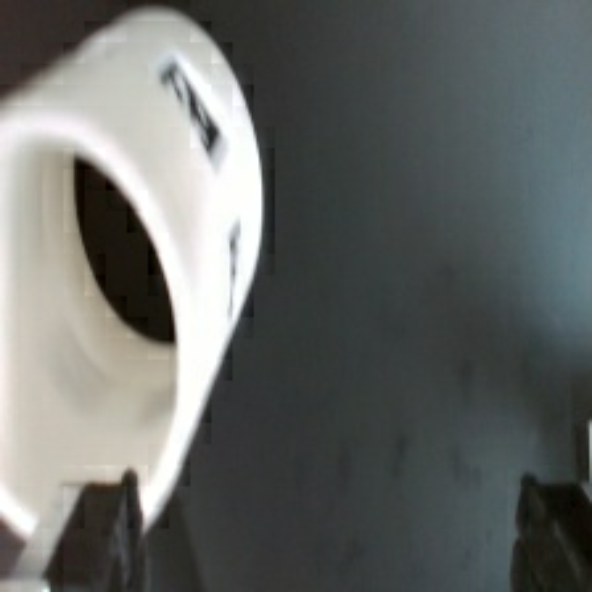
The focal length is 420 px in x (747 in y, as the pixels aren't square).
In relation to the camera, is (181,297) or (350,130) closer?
(181,297)

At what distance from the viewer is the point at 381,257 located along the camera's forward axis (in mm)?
204

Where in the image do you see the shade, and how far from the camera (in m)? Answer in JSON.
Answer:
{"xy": [133, 265], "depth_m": 0.194}

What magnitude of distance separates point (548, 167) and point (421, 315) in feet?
0.23

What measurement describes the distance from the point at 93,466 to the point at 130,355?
0.05 meters

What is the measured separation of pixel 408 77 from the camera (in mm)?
190

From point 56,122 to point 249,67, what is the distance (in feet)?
0.35

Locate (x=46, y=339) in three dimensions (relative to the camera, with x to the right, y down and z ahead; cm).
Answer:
(-8.8, 0.9, 14.5)

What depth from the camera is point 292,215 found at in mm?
197

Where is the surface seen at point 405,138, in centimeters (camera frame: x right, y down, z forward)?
(4.9, -4.0, 19.4)

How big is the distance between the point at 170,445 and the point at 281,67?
0.12 meters

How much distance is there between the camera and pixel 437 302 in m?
0.21

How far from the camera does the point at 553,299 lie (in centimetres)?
21.3

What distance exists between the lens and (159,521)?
220 millimetres

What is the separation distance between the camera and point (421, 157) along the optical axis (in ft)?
0.64

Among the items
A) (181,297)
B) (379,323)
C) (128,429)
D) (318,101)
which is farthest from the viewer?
(379,323)

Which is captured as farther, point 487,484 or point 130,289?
point 487,484

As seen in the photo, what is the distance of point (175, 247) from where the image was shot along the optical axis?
0.10 meters
